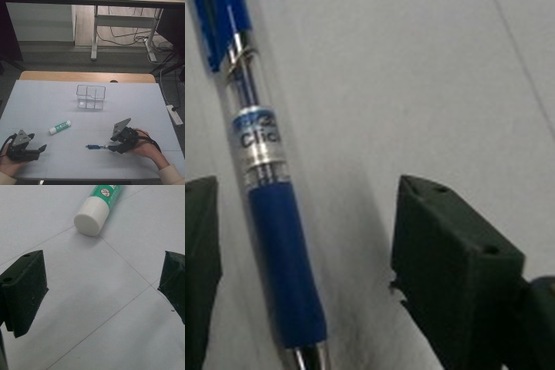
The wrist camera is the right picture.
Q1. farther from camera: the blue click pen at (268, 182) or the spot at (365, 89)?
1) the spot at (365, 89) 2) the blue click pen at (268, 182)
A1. 1

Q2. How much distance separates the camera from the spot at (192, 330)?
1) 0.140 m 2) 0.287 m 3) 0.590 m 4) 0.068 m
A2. 4

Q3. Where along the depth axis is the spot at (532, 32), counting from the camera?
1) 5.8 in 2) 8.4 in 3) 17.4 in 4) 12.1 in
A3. 1

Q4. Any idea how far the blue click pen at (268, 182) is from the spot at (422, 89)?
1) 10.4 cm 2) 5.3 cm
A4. 2

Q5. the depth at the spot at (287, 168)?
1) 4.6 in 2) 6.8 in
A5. 1

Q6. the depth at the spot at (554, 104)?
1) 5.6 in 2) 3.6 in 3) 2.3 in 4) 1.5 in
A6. 1

